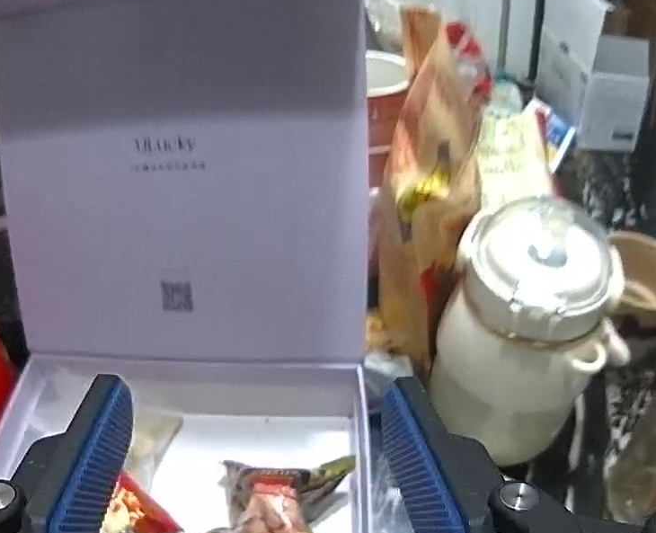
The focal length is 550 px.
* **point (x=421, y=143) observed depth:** 0.301 metres
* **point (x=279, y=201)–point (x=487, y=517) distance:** 0.239 metres
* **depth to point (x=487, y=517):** 0.083 metres
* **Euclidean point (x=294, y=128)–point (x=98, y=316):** 0.167 metres
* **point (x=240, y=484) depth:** 0.288 metres
